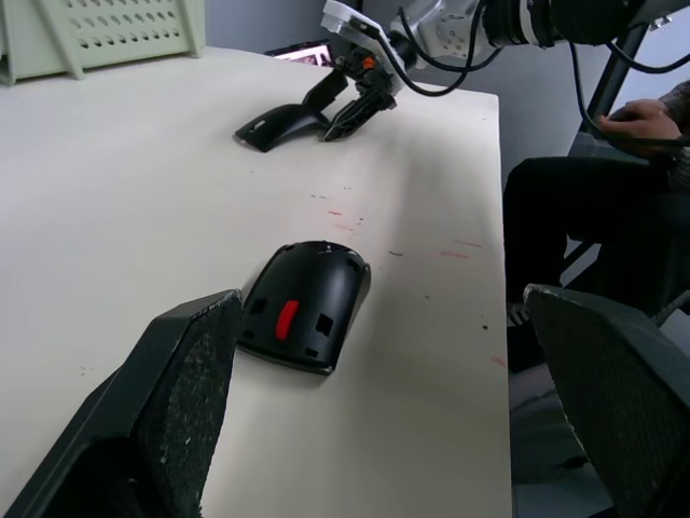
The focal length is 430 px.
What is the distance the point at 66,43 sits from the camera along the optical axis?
21.01 inches

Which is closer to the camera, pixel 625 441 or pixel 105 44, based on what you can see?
pixel 625 441

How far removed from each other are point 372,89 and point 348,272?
0.29m

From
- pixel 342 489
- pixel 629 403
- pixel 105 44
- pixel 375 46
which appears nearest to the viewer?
pixel 629 403

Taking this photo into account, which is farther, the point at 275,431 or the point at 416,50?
the point at 416,50

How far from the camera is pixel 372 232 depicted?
32.6cm

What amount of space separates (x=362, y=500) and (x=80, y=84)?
0.62 m

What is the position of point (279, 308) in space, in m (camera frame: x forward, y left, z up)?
(0.220, 0.034, -0.025)

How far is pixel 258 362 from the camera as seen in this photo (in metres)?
0.22

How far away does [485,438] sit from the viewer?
0.630 feet

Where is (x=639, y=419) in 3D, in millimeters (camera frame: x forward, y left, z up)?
(65, -45, -24)

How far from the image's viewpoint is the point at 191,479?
7.0cm

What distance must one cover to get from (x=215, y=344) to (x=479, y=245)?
27.5 centimetres

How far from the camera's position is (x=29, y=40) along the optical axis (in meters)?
0.51

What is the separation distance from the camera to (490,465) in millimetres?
182

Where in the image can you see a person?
[603,215]

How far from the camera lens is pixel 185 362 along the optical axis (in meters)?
0.07

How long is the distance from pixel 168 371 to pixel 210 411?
0.02 metres
